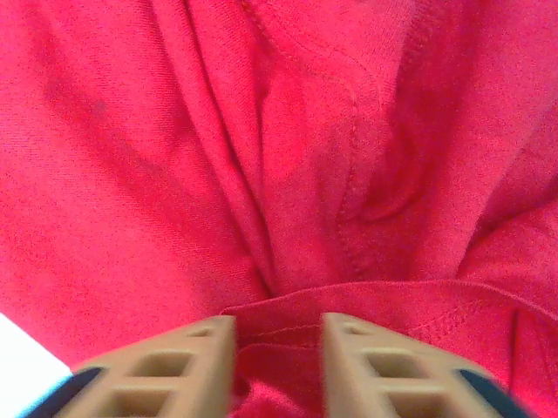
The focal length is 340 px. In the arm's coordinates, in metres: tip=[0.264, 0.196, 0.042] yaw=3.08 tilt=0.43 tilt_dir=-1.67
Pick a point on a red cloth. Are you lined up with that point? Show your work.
Red cloth: at (274, 165)
Where the gripper would land: (279, 330)
Error right in the picture ≈ -0.002 m
Error up in the picture ≈ 0.045 m
Picture right, in the arm's axes = (cos(yaw), sin(yaw)) = (cos(3.08), sin(3.08)) = (-0.998, 0.062)
Picture up, in the arm's axes = (-sin(yaw), cos(yaw)) = (-0.062, -0.998)
Move = error right × picture right + error up × picture up = -0.002 × (-0.998, 0.062) + 0.045 × (-0.062, -0.998) = (-0.001, -0.045) m
Target = tip + move = (0.264, 0.196) + (-0.001, -0.045) = (0.263, 0.151) m
Length of the move = √((-0.001)² + (-0.045)²) = 0.045 m
Lined up (within 0.02 m)? 0.045 ≥ 0.02, so no
